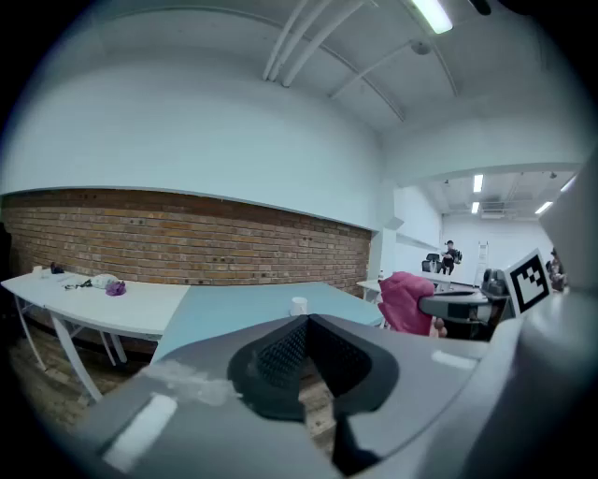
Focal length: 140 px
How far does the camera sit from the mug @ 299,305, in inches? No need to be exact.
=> Approximately 22 in
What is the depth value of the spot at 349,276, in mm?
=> Approximately 1445 mm
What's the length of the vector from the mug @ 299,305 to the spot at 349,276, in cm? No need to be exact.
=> Approximately 103 cm
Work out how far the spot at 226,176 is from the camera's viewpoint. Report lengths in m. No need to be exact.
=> Approximately 0.69 m
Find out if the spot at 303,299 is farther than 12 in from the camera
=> Yes
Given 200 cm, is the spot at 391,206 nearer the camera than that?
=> Yes
